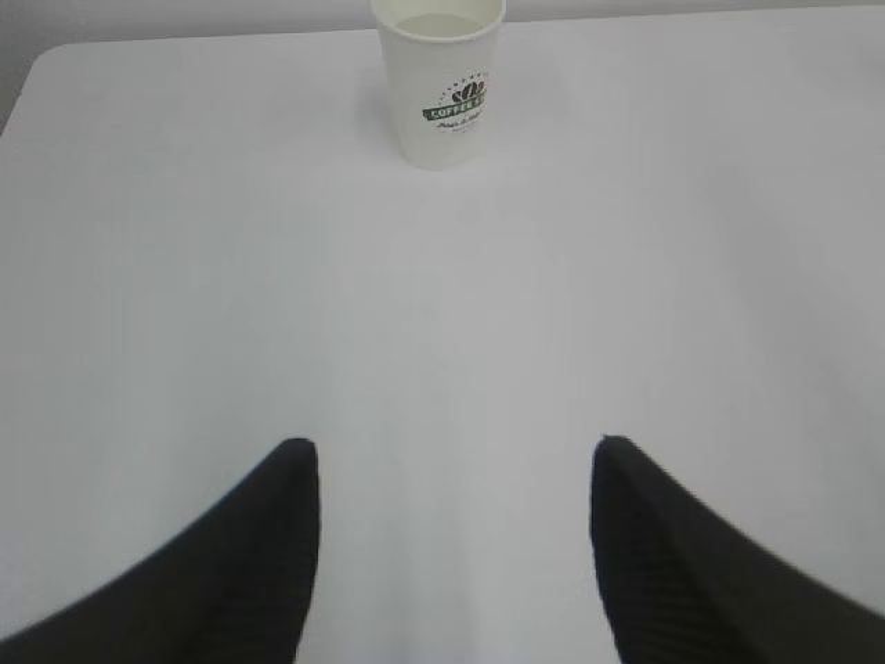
Query: fingertips to the paper cup, forward component along the tool axis only? [millimeters] Just the number.
Result: 337
Query: Distance and direction, both horizontal and vertical, from the gripper's aim to the paper cup? [millimeters] Just the number. Positive means right and up.
Result: -7, 75
